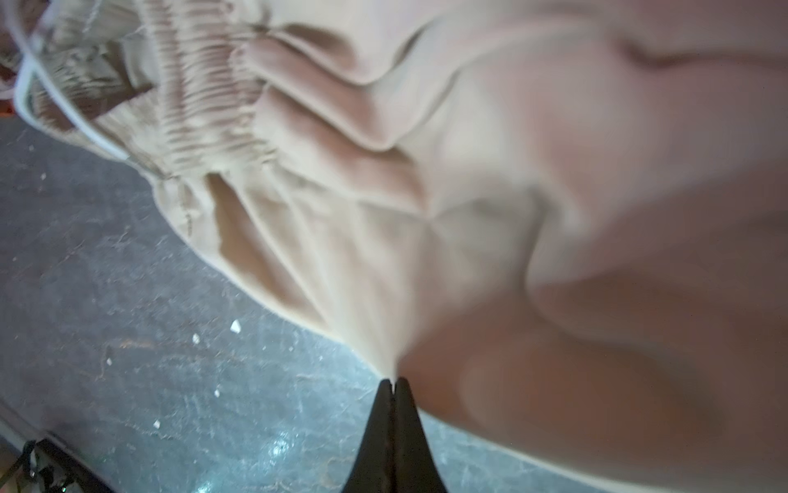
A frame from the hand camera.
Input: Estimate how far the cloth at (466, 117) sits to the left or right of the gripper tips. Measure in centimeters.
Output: right: 2.7 cm
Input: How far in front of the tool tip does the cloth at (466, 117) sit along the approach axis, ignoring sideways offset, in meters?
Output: 0.038 m
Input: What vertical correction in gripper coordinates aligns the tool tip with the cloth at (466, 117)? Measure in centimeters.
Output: up: 8.0 cm
